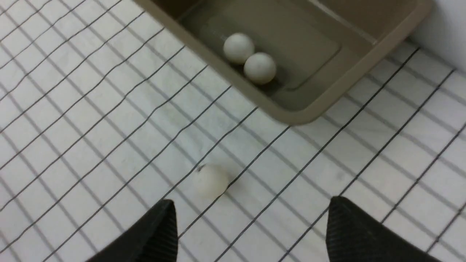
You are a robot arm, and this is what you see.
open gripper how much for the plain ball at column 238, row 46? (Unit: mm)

around 39 millimetres

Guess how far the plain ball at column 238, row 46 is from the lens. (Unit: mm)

around 423 millimetres

